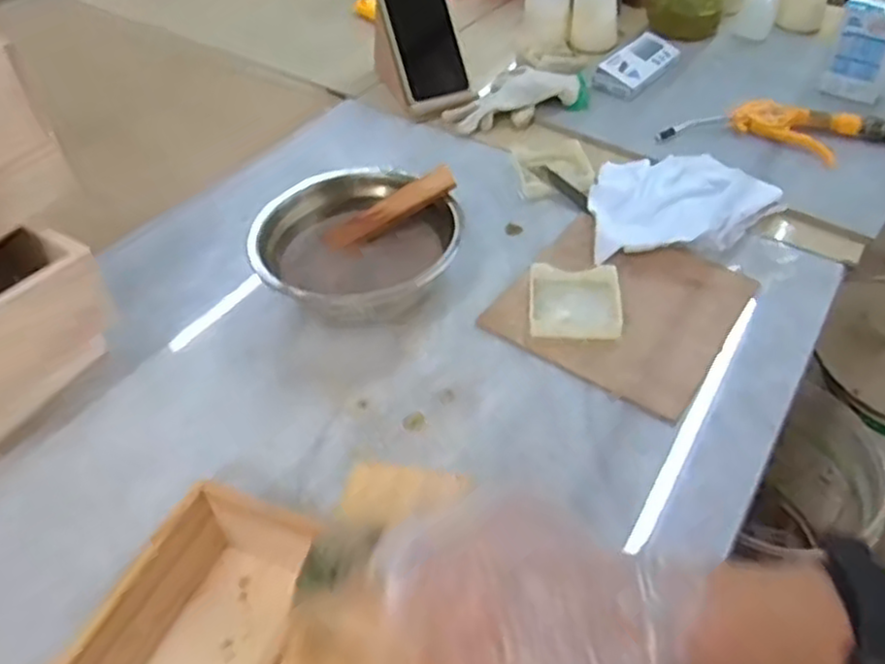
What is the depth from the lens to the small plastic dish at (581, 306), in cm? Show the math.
Opposite edges: (528, 301), (622, 301)
Physical size across the line of sight ≈ 7.8 cm
Size in the image = 622 - 528 = 94 px
Focal length ≈ 740 px
Distance = focal length × physical size / size in the image = 740 × 7.8 / 94 = 61.4 cm
